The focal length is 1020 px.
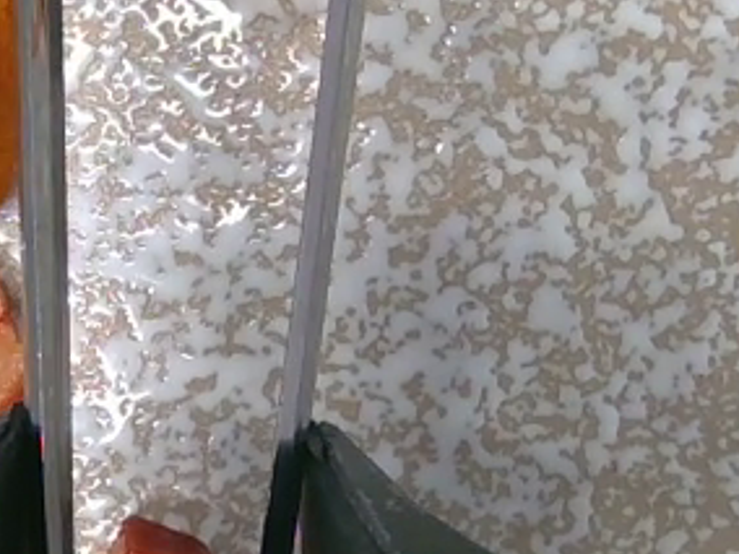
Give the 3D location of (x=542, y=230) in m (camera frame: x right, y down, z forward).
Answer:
(0.032, -0.009, 0.204)

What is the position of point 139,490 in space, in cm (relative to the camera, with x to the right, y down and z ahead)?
(-4.7, 4.4, 20.3)

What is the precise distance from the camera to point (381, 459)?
206 millimetres

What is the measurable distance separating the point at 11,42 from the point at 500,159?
3.75 inches

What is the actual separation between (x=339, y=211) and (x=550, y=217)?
0.04 metres

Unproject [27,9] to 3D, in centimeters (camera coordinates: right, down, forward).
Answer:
(-6.4, -5.1, 18.7)

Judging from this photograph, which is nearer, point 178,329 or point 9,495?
point 9,495

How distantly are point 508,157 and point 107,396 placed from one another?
9.1 cm

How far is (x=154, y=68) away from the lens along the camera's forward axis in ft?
0.64

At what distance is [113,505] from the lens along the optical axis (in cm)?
20.3

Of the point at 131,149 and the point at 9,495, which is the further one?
the point at 131,149

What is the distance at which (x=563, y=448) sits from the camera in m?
0.21

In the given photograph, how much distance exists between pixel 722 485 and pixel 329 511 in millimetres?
122

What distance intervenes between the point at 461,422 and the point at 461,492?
14 mm

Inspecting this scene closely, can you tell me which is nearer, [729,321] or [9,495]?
[9,495]

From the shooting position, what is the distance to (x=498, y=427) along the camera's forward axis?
0.21 meters

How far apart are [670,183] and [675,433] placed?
49mm

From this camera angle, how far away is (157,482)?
203 mm

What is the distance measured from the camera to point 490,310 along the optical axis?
20.4cm

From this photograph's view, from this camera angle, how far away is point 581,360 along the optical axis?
20.7 centimetres

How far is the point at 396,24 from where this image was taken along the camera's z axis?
19.8 centimetres
